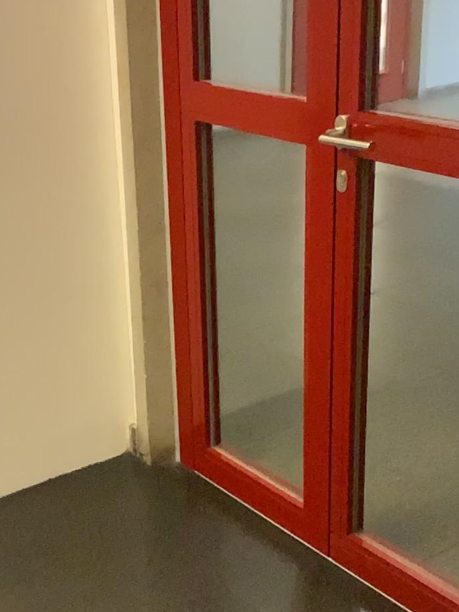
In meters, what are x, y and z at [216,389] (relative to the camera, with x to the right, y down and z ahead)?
(-0.04, 0.27, 3.40)

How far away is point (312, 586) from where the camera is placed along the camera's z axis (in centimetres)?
251

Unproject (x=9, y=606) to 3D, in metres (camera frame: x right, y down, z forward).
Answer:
(-0.51, 0.70, 2.45)

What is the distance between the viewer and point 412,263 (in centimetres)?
462

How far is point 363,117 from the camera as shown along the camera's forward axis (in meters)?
2.20

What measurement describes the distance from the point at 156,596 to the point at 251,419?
3.15 feet

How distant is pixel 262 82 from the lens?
120 inches

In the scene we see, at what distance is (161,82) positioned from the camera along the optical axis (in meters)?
2.61

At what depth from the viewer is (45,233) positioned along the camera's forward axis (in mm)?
2785

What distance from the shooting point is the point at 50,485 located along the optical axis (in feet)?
9.74

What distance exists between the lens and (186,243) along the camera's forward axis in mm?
2777

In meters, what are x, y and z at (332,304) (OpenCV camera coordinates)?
(0.22, 0.00, 2.34)

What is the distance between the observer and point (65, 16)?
2.64 metres
